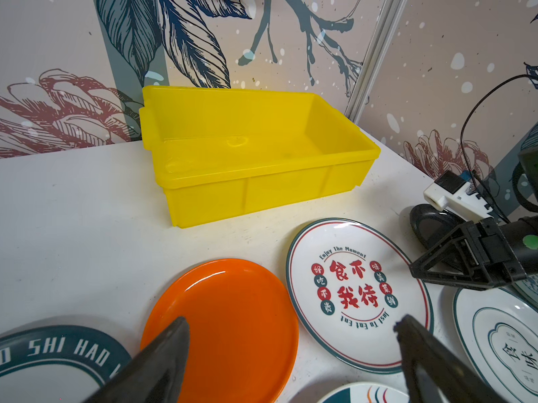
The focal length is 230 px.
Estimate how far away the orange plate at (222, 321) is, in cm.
23.1
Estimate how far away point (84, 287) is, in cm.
24.4
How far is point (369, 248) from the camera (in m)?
0.377
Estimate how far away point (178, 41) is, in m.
0.406
